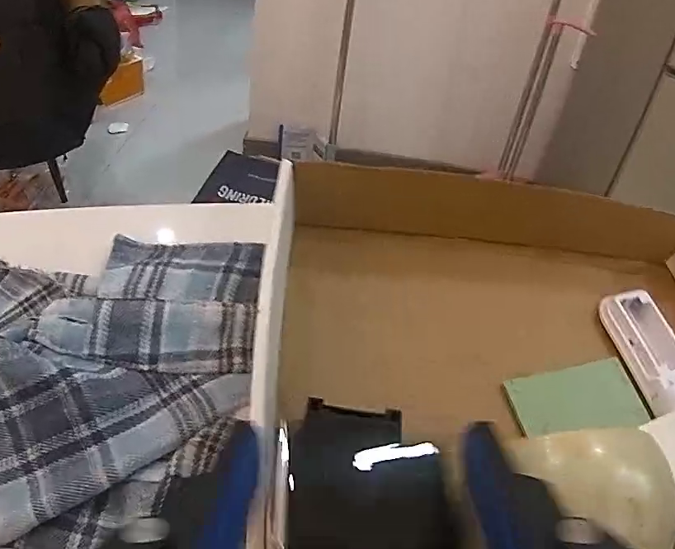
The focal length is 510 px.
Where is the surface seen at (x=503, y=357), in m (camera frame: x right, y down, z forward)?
(0.073, 0.036, 0.213)

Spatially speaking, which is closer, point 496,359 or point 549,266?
point 496,359

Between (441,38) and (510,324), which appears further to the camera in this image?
(441,38)

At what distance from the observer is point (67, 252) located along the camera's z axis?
238 mm

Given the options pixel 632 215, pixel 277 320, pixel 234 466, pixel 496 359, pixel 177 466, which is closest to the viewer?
pixel 234 466

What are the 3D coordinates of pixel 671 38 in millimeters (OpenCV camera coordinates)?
(687, -509, 808)

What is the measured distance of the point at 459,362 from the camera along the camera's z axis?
0.686 ft

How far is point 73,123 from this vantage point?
1.109 m

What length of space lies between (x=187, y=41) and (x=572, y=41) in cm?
194.9

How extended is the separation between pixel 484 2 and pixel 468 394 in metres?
1.336

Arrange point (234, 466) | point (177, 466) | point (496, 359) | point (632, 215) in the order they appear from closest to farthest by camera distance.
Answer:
point (234, 466) < point (177, 466) < point (496, 359) < point (632, 215)

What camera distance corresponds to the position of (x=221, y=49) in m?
2.341

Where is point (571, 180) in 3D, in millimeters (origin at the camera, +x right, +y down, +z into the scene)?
(658, -274, 1312)

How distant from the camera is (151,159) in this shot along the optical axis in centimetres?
160.3

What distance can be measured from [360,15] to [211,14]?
1.904 m

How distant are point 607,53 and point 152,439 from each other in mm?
1372

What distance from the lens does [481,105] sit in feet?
4.687

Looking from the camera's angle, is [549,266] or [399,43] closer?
[549,266]

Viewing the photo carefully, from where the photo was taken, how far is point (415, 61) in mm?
1360

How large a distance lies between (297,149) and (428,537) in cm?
154.4

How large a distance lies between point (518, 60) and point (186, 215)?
1.345m

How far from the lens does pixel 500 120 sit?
145.2cm

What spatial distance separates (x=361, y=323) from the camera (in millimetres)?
217
